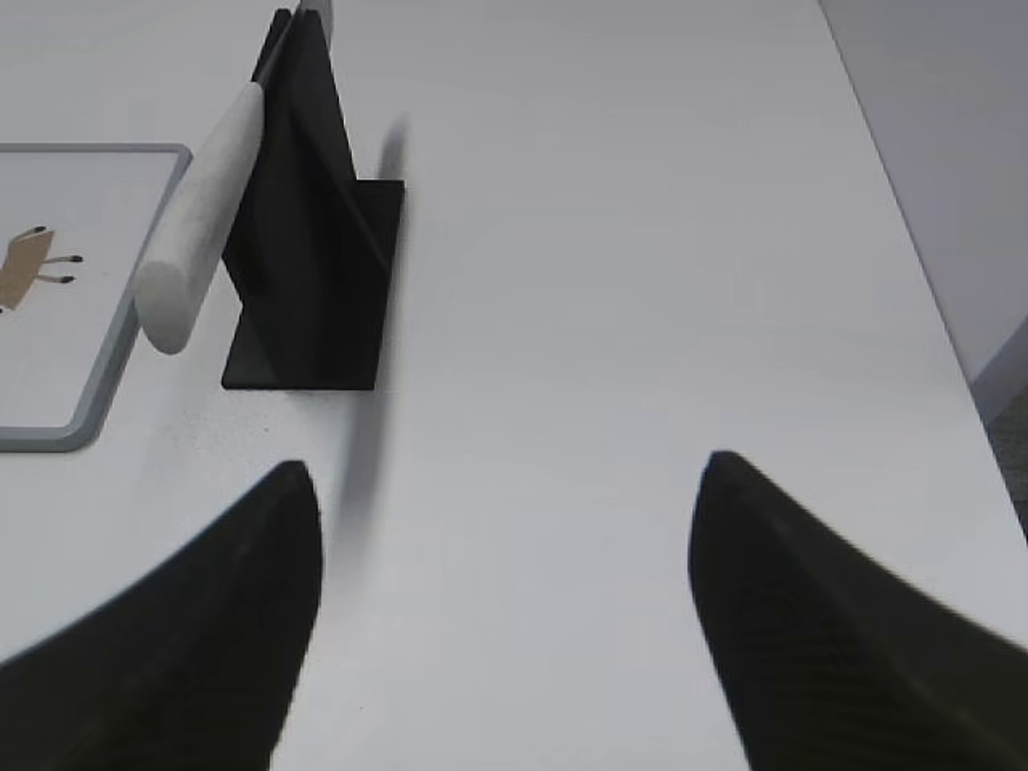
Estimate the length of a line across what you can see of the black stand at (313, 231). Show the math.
Real span ≈ 17.1 cm
Edges: (290, 389), (335, 85)
Span in the image = √((335 - 290)² + (389 - 85)²) = 307 px
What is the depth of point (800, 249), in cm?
45.6
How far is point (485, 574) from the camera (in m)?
0.347
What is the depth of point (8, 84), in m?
0.550
